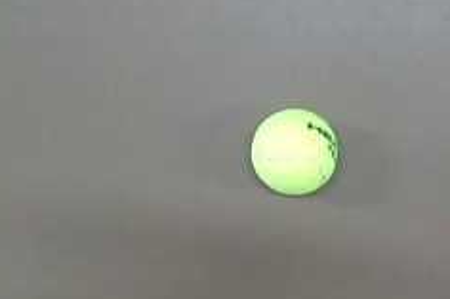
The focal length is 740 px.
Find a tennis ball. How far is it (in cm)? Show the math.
Location: (292, 151)
Edges: (250, 152), (336, 152)
Size in pixels = 336 - 250 = 86 px
Real size ≈ 6.4 cm
Depth = focal length * real size / size in pixels = 740 * 6.4 / 86 = 55.1 cm
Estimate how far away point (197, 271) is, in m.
0.611
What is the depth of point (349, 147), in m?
0.601
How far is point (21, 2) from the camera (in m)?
0.589
